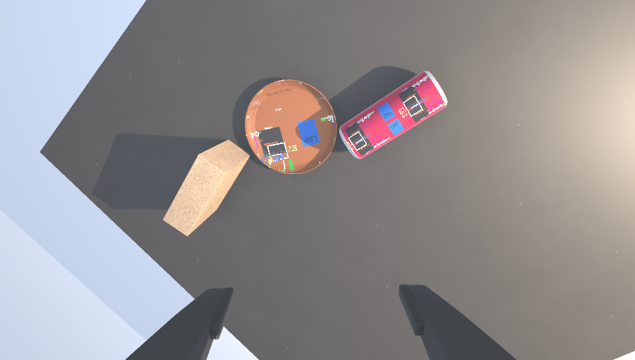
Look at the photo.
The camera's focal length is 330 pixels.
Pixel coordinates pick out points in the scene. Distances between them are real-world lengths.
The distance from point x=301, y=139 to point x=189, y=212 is 19 cm.
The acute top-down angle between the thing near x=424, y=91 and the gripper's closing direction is 34°.
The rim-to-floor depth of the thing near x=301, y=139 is 1 cm.
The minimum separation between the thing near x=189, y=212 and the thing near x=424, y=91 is 15 cm.
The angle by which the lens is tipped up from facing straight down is 21°.
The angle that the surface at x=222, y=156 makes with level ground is 90°.
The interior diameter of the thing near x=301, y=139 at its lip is 13 cm.
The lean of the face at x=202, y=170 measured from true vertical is 90°.
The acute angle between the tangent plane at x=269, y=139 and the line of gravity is 90°.
